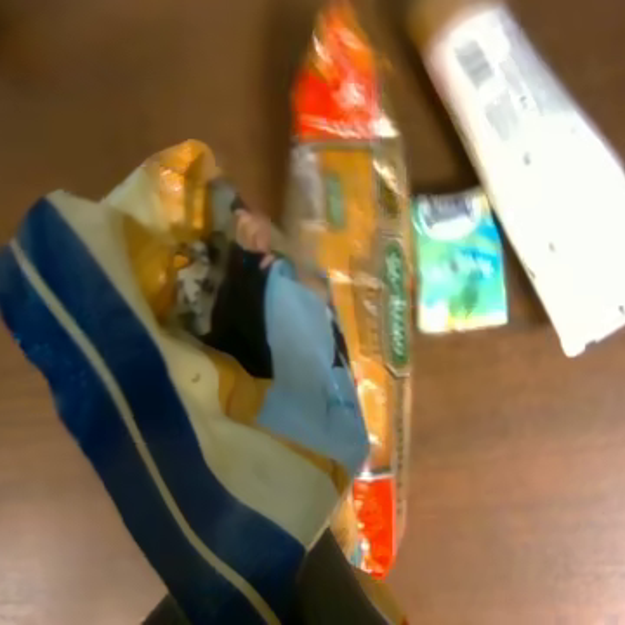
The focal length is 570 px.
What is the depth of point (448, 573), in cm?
34.4
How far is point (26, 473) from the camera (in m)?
0.434
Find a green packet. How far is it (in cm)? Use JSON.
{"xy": [462, 285], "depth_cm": 31.9}
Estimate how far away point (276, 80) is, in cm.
37.0
